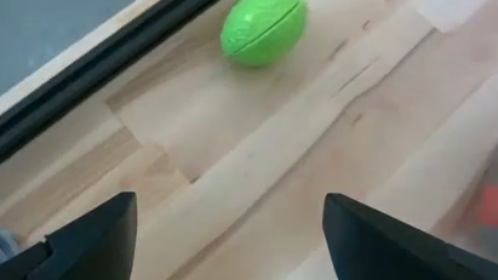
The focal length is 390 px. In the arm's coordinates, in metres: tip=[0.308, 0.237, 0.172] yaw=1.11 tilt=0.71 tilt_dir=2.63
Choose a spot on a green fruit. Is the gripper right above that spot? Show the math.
Green fruit: at (263, 27)
Spot straight below the gripper: (202, 254)
Offset right in the image ≈ 0.038 m
Offset up in the image ≈ 0.139 m
Image right, in the arm's axes = (cos(yaw), sin(yaw)) = (cos(1.11), sin(1.11)) = (0.445, 0.896)
Image up, in the arm's axes = (-sin(yaw), cos(yaw)) = (-0.896, 0.445)
Move = offset right × image right + offset up × image up = 0.038 × (0.445, 0.896) + 0.139 × (-0.896, 0.445) = (-0.108, 0.096) m
New position = tip + move = (0.308, 0.237) + (-0.108, 0.096) = (0.200, 0.333) m
Length of the move = √((-0.108)² + 0.096²) = 0.144 m
Lined up (within 0.02 m)? 0.144 ≥ 0.02, so no
